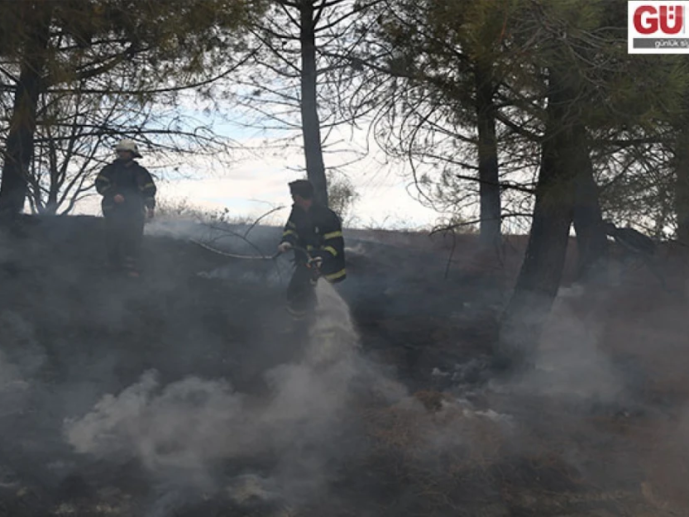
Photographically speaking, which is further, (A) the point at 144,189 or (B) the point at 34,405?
(A) the point at 144,189

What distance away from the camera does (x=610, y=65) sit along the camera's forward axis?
7.74m

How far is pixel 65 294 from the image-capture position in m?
10.0

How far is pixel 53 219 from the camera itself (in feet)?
40.9

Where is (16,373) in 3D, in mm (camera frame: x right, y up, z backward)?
(-3231, -1131, -7992)

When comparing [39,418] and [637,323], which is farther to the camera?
[637,323]

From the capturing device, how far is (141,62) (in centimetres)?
1176

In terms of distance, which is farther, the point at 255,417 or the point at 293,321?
the point at 293,321

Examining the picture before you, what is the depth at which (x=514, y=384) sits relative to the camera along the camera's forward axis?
9.87 meters

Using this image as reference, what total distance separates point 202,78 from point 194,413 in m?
7.00

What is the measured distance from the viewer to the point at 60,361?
844 cm

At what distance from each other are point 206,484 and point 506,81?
5.10 meters

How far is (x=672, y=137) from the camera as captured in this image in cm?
865

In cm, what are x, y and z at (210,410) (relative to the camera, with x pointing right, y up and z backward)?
(-132, -150, -802)

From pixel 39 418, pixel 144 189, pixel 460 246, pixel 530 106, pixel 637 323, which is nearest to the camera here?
pixel 39 418

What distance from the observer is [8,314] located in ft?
30.0

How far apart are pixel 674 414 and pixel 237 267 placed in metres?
6.28

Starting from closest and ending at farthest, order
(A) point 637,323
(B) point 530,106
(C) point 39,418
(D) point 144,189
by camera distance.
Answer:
(C) point 39,418, (B) point 530,106, (D) point 144,189, (A) point 637,323

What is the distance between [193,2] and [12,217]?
432 centimetres

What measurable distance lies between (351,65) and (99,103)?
3647mm

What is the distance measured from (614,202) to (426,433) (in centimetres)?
333

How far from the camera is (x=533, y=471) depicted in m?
7.69

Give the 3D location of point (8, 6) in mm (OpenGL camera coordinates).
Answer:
(-3564, 2677, -8619)
